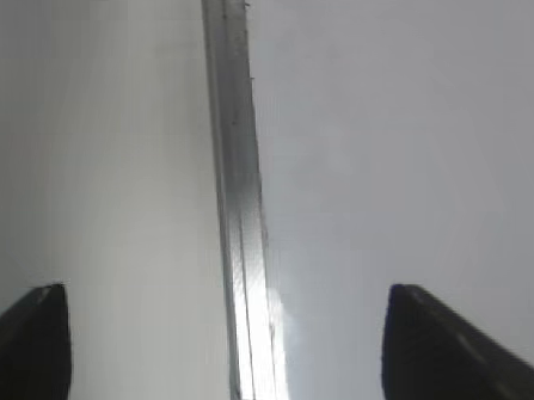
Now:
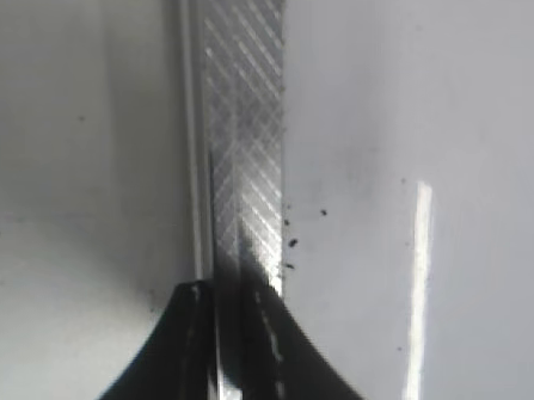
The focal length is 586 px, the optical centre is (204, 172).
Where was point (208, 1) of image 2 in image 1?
out of view
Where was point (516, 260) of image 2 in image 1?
[364, 28]
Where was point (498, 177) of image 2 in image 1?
out of view
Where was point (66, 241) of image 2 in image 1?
[137, 0]
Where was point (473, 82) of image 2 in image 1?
out of view
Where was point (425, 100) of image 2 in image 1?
out of view
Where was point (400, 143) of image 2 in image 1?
out of view
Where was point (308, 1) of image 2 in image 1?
out of view
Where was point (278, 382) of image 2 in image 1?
on the gripper
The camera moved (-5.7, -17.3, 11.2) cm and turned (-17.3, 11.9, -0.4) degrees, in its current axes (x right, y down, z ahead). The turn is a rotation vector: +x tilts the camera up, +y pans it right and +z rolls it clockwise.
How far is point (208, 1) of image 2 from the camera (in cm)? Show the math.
Same point in image 1: out of view, so can't triangulate
Estimated depth ≈ 10.1 cm
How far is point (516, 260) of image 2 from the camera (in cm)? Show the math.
Same point in image 1: (364, 28)
Lens distortion: small
With the camera's turn undone = (364, 28) rotated by (17.3, -11.9, 0.4) degrees = (252, -171)
Shift in y = -171 − 260 = -431 px
Pixels from centre = -171 − 172 = -343 px
Depth = (focal length × move down − pixels from centre × move ahead) / shift = (586 × (-17.3) − (-343) × 11.2) / (-431) = (-10137.8 − (-3841.6)) / (-431) = -6296.2 / (-431) = 14.6 cm
